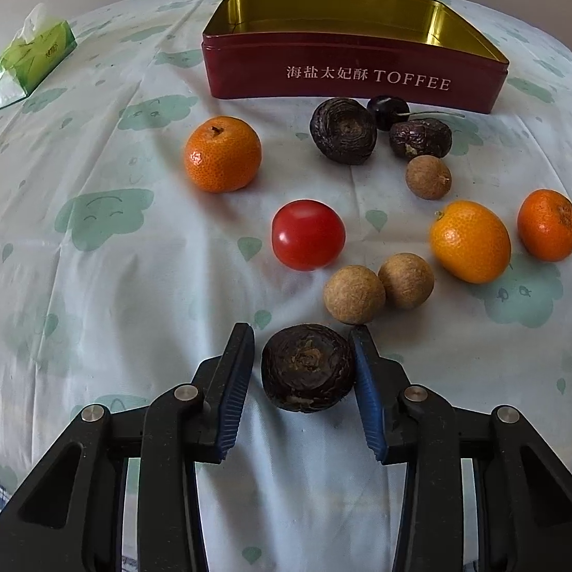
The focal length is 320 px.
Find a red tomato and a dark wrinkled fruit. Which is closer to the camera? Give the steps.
Red tomato: pixel (308, 235), depth: about 12.6 cm
Dark wrinkled fruit: pixel (307, 367), depth: about 10.1 cm
Compare the depths: 10.1 < 12.6
Closer to the camera: dark wrinkled fruit
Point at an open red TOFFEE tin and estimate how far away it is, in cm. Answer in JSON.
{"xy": [352, 71], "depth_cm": 19.2}
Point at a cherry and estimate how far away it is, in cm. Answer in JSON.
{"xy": [387, 111], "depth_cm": 17.8}
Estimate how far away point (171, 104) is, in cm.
20.8
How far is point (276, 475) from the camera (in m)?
0.10
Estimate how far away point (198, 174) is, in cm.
14.8
